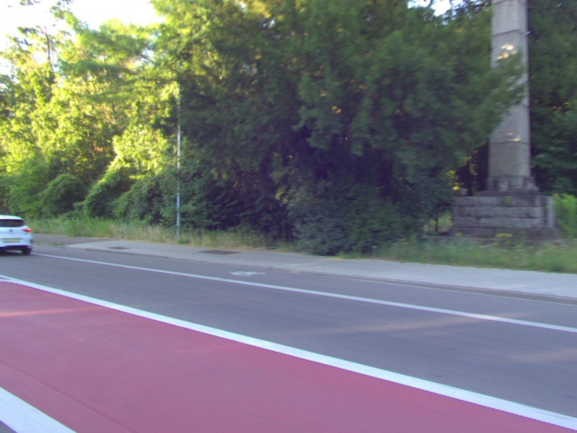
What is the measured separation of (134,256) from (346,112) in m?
9.29

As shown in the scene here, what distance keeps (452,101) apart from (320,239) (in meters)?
5.70

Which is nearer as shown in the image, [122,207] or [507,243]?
[507,243]

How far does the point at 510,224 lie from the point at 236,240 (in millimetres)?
10135

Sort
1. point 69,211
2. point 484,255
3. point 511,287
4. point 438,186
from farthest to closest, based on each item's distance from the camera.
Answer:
1. point 69,211
2. point 438,186
3. point 484,255
4. point 511,287

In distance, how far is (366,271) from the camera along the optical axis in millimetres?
12743

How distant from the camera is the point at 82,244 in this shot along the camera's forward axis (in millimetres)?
24723

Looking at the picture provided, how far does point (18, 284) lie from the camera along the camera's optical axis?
10626mm

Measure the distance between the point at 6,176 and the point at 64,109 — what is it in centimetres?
1064

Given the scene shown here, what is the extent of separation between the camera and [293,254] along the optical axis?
1707 cm

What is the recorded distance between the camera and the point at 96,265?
15135 mm

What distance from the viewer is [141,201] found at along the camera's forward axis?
2817 cm

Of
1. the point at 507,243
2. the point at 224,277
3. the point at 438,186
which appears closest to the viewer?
the point at 224,277

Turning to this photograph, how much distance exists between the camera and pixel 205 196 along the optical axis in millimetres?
21338

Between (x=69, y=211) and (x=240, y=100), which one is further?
(x=69, y=211)

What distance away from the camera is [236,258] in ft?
54.6

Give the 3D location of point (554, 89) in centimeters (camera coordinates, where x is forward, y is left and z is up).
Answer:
(1854, -1003, 465)

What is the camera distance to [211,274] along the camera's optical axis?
12676 millimetres

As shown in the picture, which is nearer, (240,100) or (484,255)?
(484,255)

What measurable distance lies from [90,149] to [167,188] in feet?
56.0

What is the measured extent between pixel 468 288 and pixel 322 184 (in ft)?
22.3

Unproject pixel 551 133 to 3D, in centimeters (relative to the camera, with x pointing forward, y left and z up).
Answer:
(1888, -1008, 309)

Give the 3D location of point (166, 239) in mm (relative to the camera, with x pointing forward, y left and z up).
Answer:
(23329, 5643, -1043)
